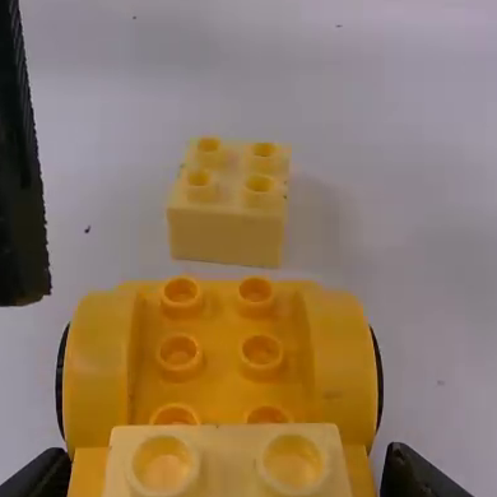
[INFO] the light yellow block est. width: 3 centimeters
[INFO] the light yellow block at (227, 230) to the yellow block car at (221, 368) dist: 5 centimeters
[INFO] lens-to-light yellow block distance: 14 centimeters
